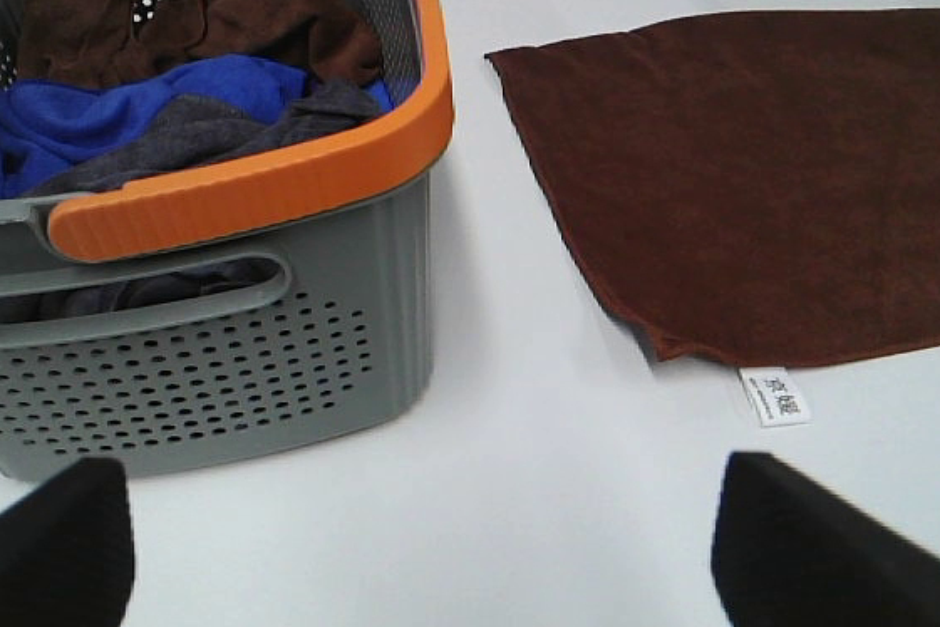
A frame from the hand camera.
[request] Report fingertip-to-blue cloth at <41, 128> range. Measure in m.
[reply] 0.415 m
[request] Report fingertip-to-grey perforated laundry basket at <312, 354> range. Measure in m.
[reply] 0.243 m
